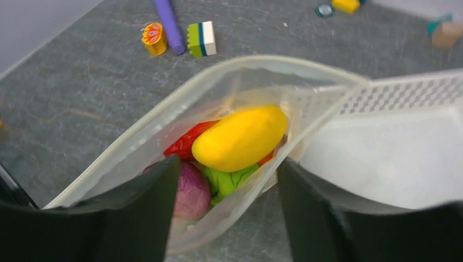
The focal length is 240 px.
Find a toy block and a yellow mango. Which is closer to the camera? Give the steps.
Toy block: pixel (201, 38), depth ≈ 46.2 cm
Yellow mango: pixel (245, 136), depth ≈ 24.3 cm
Compare the depths: 24.3 < 46.2
Closer: yellow mango
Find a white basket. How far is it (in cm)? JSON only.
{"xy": [385, 151], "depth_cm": 34.9}
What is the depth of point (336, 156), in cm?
35.4
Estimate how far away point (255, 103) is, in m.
0.25
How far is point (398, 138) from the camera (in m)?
0.36
